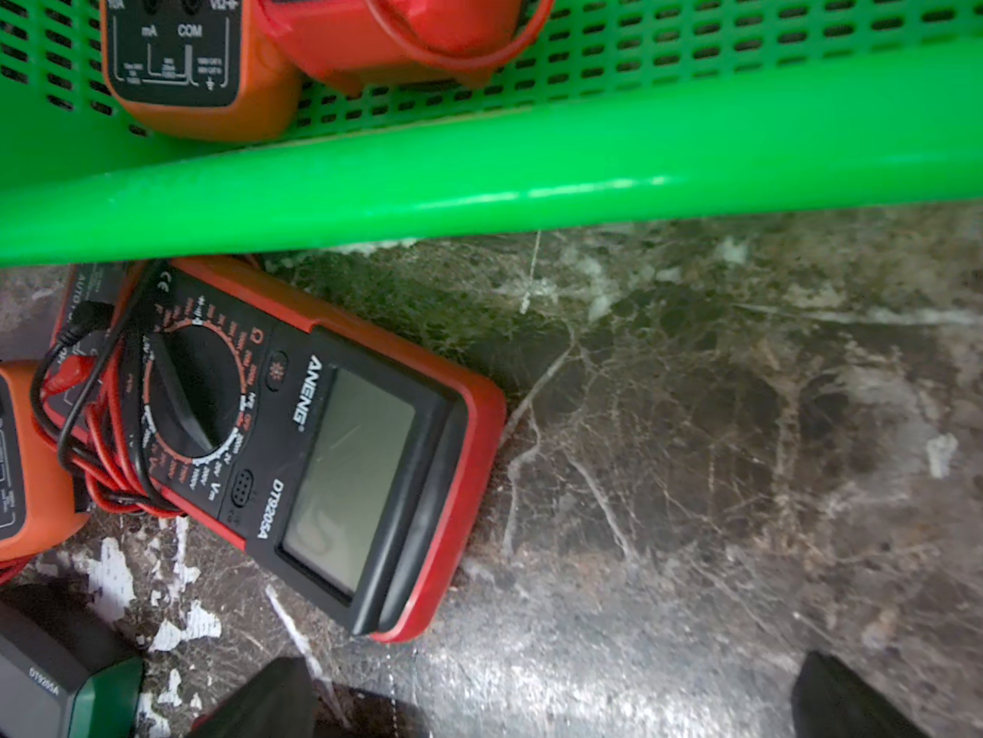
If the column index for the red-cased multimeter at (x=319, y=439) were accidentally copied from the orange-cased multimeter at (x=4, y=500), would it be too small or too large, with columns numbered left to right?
Too small.
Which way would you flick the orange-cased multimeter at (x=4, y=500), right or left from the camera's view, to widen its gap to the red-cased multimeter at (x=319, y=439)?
Left.
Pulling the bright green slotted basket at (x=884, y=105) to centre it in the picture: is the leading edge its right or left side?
Left.
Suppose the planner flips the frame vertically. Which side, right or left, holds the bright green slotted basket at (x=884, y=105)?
Right.
